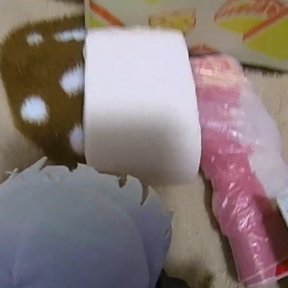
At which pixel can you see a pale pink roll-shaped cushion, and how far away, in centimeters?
(140, 102), 13.4 centimeters

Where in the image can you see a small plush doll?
(56, 260)

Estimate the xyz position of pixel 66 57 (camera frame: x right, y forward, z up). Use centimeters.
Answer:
(-4.5, 18.7, 5.4)

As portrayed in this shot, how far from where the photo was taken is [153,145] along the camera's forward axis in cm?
13.1

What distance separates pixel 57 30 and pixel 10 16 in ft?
0.126

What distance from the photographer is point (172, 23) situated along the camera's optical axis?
0.174 metres

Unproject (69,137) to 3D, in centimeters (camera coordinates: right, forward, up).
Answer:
(-4.2, 17.3, 0.4)

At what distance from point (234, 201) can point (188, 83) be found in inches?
2.46

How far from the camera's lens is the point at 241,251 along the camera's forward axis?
0.482 feet

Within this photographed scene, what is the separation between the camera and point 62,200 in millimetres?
85

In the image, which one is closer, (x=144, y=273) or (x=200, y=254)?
(x=144, y=273)

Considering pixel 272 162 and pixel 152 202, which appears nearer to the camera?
pixel 152 202

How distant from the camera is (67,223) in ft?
0.264

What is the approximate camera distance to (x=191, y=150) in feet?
0.437

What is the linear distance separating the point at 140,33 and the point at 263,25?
0.265 ft

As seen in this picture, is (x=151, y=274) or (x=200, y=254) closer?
(x=151, y=274)

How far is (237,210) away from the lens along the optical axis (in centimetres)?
15.3

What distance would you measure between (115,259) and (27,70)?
0.140 metres

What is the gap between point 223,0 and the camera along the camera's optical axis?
0.155m
